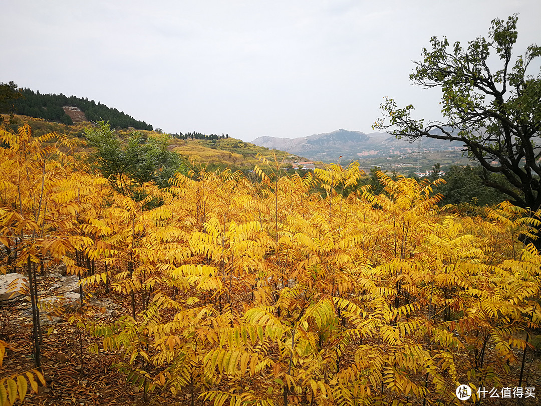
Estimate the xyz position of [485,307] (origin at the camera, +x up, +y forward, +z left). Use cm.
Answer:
(-214, 499, -442)

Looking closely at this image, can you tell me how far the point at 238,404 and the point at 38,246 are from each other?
4.10m

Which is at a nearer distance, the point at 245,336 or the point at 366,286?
the point at 245,336

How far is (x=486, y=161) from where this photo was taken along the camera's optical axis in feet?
36.4

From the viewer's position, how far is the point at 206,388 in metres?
5.38

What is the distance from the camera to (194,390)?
15.5 feet

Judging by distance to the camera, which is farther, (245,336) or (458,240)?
(458,240)

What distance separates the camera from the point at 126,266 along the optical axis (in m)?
9.00

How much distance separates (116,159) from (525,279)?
17320 millimetres

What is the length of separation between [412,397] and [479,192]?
37.7 meters

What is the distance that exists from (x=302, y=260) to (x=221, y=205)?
90.3 inches

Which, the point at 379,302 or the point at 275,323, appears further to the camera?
the point at 379,302

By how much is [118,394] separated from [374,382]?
4.87 meters

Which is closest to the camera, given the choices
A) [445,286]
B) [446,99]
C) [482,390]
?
[482,390]

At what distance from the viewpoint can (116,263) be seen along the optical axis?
7562 millimetres

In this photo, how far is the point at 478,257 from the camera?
786cm

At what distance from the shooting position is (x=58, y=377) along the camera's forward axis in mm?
4742

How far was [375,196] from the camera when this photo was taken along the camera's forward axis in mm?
7242

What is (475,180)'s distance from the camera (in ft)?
111

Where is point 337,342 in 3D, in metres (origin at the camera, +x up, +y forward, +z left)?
(-2.45, 4.26, -1.19)

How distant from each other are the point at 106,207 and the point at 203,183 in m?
4.58

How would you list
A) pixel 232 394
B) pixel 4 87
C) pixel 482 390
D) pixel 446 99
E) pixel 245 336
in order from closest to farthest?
1. pixel 245 336
2. pixel 232 394
3. pixel 482 390
4. pixel 446 99
5. pixel 4 87

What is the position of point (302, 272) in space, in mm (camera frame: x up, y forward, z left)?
(-1491, 5203, -683)
